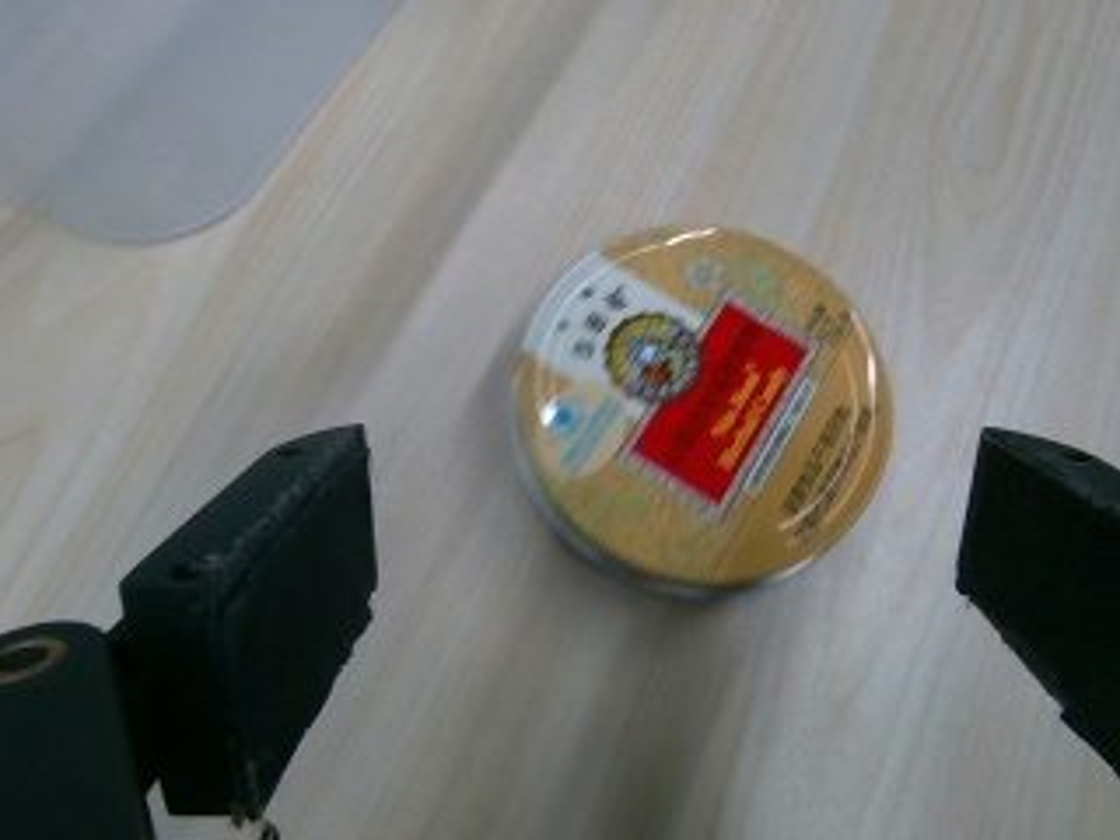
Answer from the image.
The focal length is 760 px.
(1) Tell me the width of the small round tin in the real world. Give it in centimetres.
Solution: 7.0 cm
